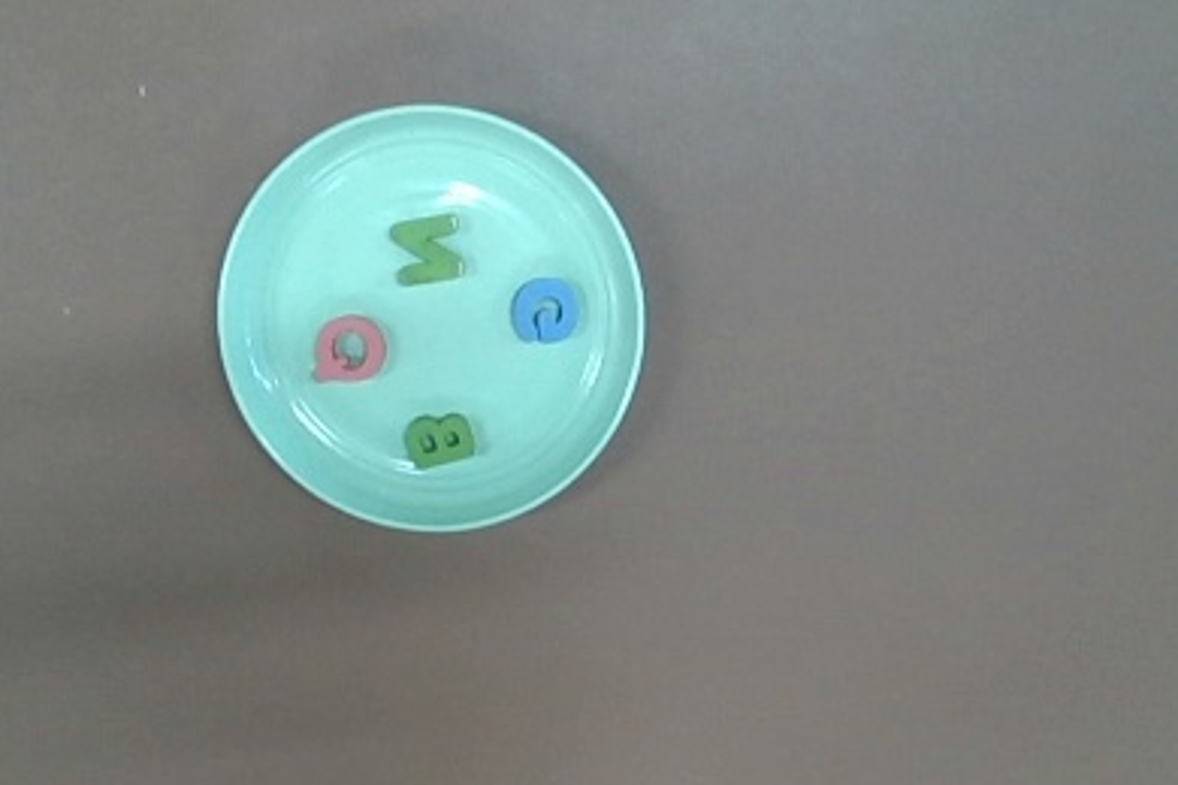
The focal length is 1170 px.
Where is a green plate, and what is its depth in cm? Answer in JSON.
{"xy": [430, 282], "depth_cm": 55.5}
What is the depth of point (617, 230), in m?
0.529
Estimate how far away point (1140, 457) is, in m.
0.589
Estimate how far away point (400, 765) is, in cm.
63.6
